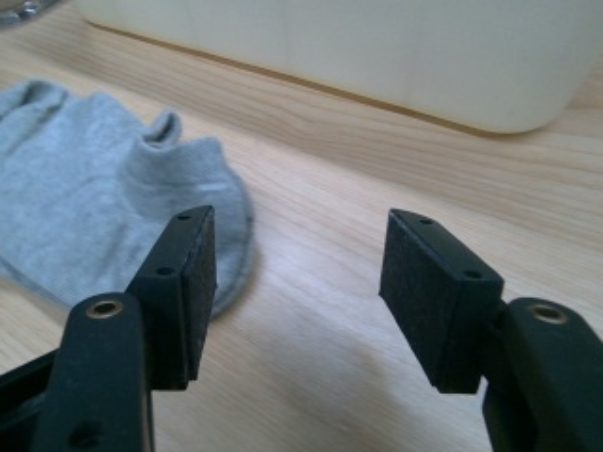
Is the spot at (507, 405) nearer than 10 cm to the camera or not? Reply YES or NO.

YES

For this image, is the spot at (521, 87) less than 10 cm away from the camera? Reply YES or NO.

NO

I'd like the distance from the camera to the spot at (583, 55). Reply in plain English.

Roughly 14.0 cm.

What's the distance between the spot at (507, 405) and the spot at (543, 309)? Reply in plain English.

About 1.7 cm.

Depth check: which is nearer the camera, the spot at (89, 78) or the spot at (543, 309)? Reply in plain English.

The nearer one is the spot at (543, 309).

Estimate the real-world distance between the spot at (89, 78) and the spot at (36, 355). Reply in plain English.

approx 15.7 cm

